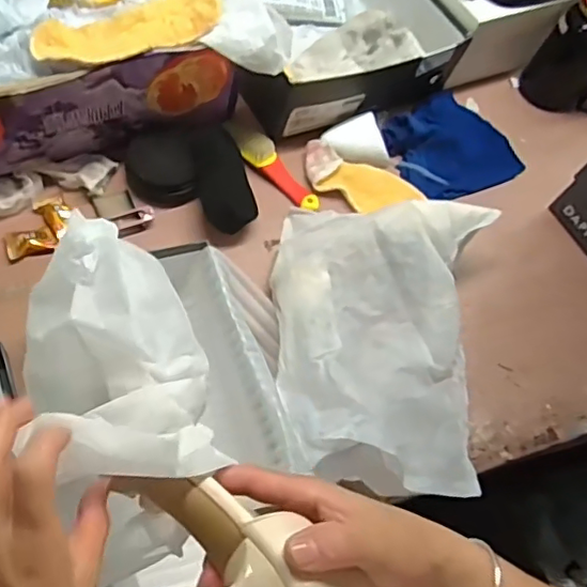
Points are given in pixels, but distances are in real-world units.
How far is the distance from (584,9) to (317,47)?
0.303 metres

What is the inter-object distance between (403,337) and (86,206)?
0.372 meters

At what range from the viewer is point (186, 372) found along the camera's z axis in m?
0.377

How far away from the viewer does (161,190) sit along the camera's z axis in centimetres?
67.0

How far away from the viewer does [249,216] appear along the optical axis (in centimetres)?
67.7

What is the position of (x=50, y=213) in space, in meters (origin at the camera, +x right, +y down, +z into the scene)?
(-0.277, -0.092, 0.638)

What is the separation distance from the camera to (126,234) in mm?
667

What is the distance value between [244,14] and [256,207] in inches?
7.99

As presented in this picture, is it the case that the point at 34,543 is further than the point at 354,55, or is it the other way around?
the point at 354,55

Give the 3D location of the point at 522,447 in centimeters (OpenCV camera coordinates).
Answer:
(21.6, 15.2, 65.4)

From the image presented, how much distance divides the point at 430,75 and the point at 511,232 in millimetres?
219

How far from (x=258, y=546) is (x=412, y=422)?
28.5 cm

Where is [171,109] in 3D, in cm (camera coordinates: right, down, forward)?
(-14.7, -21.7, 68.9)

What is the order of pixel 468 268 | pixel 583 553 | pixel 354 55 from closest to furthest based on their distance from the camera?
pixel 468 268
pixel 354 55
pixel 583 553

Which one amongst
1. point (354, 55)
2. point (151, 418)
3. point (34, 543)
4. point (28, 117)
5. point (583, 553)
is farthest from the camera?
point (583, 553)

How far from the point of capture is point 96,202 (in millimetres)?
665

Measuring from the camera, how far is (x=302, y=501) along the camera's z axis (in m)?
0.358

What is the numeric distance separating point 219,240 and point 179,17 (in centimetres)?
24.5

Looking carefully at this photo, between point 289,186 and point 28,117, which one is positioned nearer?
point 28,117

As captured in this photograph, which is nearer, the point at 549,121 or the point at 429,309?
the point at 429,309

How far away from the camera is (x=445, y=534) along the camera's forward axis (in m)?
0.380

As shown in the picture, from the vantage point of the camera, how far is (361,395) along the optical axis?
54.2 cm

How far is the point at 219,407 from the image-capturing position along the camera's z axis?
558 mm
